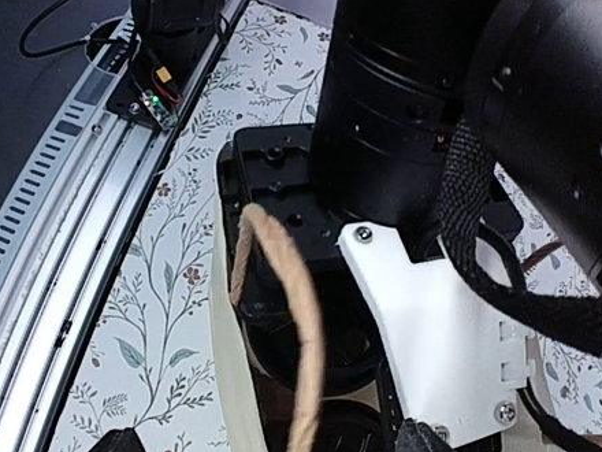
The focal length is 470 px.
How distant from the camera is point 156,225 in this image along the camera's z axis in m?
0.43

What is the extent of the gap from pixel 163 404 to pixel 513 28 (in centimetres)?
39.1

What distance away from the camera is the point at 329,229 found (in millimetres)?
150

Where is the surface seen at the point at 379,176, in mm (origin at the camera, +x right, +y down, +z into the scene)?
(23, -14, 134)

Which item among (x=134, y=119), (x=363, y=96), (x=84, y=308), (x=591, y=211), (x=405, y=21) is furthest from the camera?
(x=134, y=119)

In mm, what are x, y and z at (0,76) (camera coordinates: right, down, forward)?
(-347, -174, 444)

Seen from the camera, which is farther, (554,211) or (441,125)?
(441,125)

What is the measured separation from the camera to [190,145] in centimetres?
47.7

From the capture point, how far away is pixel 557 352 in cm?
51.1

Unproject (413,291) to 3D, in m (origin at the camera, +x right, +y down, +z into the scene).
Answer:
(0.033, 0.019, 0.132)

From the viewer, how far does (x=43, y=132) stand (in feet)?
1.43

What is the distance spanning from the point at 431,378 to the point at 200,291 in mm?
326

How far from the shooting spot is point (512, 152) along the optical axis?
0.263ft

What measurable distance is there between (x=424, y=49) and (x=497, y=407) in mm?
102

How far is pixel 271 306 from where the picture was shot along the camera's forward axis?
15.8 centimetres

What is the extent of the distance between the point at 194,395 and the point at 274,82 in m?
0.36

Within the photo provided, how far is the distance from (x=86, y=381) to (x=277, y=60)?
424mm

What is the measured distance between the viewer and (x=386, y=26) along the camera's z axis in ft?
0.34

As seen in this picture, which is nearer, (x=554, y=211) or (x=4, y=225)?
(x=554, y=211)

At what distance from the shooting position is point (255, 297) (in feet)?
0.52

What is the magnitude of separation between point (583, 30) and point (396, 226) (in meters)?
0.09

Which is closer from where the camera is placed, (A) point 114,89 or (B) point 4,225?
(B) point 4,225

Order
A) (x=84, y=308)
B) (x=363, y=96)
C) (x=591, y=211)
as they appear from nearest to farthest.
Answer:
(x=591, y=211), (x=363, y=96), (x=84, y=308)
